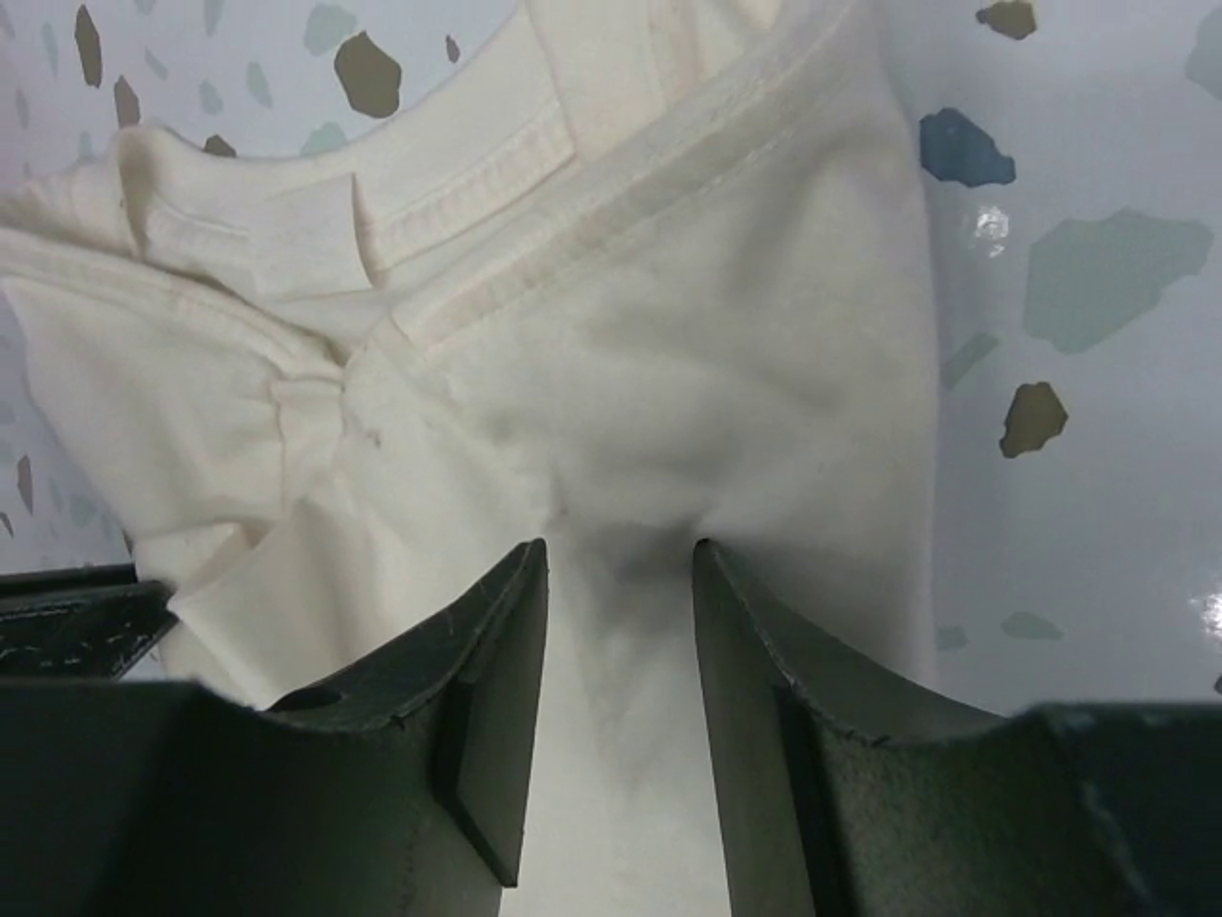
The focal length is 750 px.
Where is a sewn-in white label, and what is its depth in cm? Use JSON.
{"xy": [302, 230], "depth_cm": 17.8}
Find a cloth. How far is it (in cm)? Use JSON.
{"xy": [600, 306], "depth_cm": 13.1}
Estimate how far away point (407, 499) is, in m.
0.17
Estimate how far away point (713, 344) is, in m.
0.13
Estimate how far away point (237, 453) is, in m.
0.20
